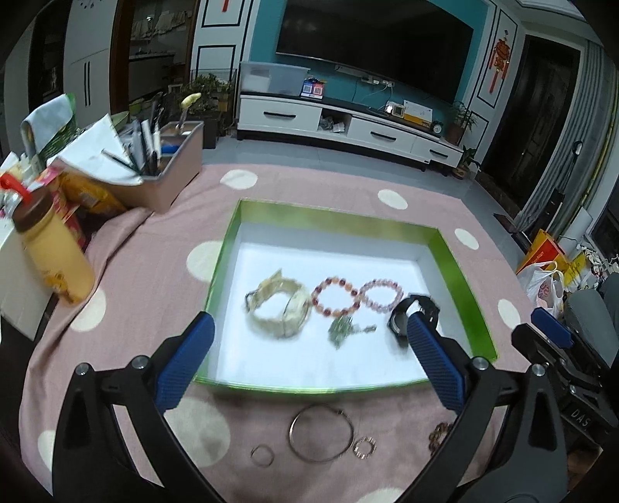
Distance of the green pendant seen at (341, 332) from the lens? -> 235 millimeters
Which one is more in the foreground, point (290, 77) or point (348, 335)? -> Point (348, 335)
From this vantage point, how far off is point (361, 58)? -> 1447 millimeters
